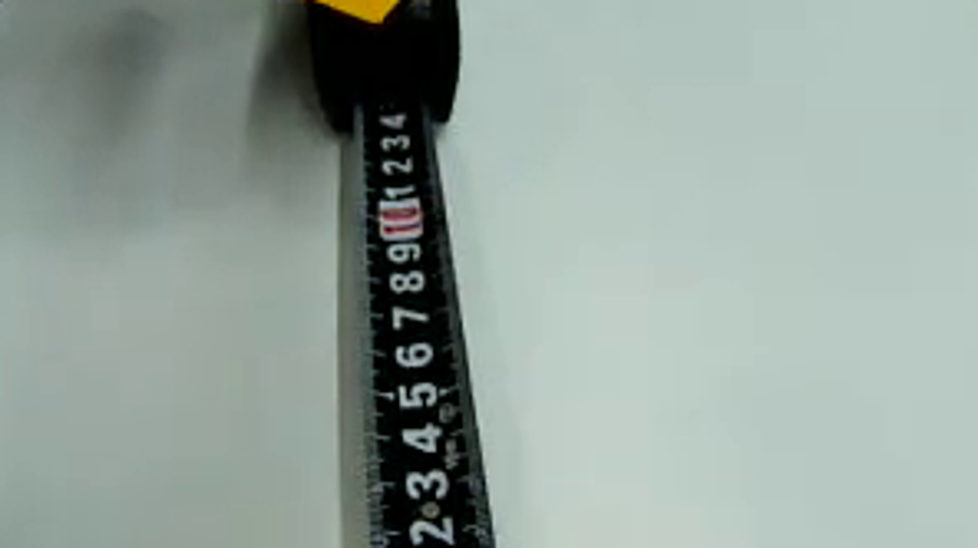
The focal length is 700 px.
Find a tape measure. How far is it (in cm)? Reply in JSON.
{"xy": [431, 519], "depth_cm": 11.4}
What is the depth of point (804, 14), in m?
0.27
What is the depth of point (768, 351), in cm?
16.8
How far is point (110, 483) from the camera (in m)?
0.15
